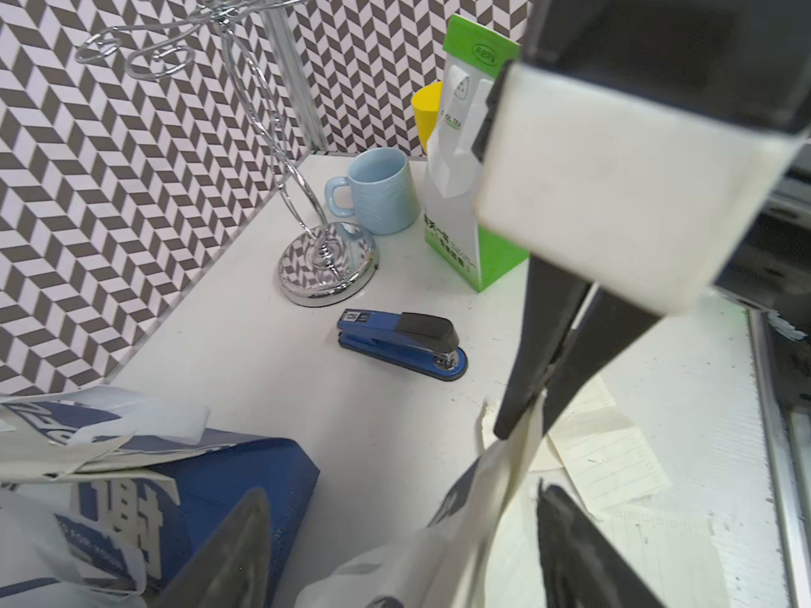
If the end effector travels 70 cm straight along where it's pointed, does it stop short of the dark blue stapler? -> no
To get my fingers lined up with the dark blue stapler, which way and how far do I move sideways? Roughly is fine. -> The side offset from the fingertips to the dark blue stapler works out to 2 cm right.
